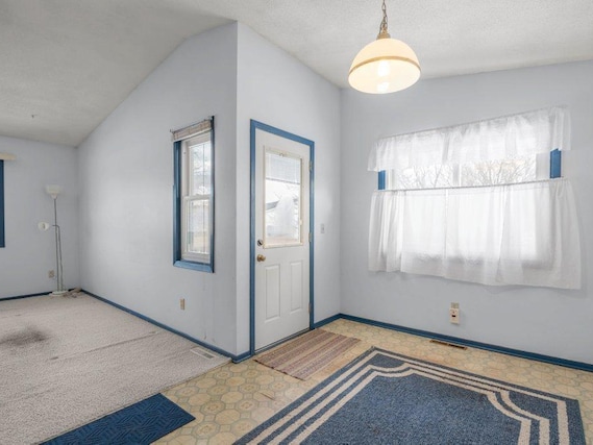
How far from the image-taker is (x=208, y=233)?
3.25 m

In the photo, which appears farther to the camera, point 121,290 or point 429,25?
point 121,290

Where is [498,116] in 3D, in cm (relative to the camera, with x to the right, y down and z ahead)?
(190, -100, 299)

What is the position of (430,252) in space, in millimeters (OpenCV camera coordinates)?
(1399, 313, 3333)

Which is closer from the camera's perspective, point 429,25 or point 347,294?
point 429,25

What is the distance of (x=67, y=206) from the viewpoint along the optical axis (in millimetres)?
5737

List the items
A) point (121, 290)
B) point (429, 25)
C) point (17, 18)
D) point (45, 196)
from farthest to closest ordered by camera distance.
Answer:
1. point (45, 196)
2. point (121, 290)
3. point (17, 18)
4. point (429, 25)

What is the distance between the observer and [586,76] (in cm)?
262

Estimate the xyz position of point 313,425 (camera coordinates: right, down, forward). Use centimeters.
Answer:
(10, 125, 199)

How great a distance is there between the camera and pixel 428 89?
3.39m

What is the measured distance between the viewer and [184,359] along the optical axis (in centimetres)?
294

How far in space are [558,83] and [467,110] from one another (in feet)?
2.35

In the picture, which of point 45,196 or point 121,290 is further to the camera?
point 45,196

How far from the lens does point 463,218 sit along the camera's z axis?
314 cm

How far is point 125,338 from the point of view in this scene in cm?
348

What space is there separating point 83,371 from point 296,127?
295 cm

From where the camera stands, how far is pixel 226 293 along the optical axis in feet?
9.75

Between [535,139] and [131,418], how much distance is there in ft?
12.3

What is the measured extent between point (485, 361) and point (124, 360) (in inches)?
127

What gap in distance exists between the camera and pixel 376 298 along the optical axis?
12.4 feet

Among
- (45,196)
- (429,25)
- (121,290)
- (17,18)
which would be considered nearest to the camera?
(429,25)

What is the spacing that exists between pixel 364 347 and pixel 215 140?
247cm

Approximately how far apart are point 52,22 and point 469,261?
14.8 ft
